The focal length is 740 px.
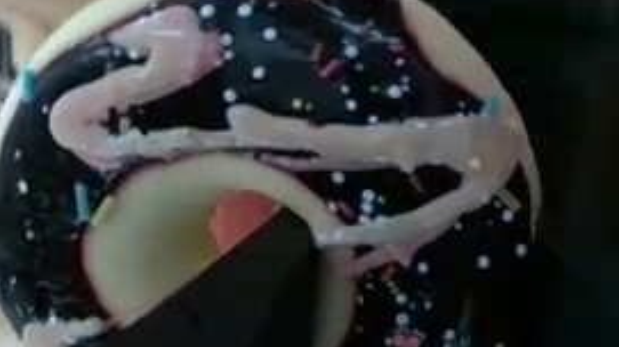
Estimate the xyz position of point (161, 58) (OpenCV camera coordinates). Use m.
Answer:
(-0.019, -0.015, 0.094)

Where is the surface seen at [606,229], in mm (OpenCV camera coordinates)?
(73, 14, 180)

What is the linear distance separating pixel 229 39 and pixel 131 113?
0.016m

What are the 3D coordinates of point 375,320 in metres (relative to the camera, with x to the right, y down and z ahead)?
(0.009, 0.019, 0.096)

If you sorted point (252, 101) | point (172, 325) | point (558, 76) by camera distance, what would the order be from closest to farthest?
point (172, 325)
point (252, 101)
point (558, 76)

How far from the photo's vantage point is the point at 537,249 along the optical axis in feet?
0.308

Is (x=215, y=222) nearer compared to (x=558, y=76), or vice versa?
(x=215, y=222)

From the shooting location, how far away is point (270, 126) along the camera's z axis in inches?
3.63

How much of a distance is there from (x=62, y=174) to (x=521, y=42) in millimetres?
127

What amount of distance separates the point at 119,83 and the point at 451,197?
1.75 inches

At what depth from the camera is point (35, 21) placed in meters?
0.342

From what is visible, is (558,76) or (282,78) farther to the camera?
(558,76)

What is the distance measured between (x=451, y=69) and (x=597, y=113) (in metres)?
0.101

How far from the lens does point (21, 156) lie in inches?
4.02

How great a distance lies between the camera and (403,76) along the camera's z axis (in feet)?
0.295

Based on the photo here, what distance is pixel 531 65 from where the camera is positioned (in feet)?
0.608

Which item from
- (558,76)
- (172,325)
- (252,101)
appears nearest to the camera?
(172,325)

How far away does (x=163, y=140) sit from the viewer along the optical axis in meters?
0.096

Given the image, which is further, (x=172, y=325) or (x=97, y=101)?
(x=97, y=101)

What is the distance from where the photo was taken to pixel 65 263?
104 mm

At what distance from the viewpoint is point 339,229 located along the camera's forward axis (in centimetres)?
9.3

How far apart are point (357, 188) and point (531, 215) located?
0.91 inches
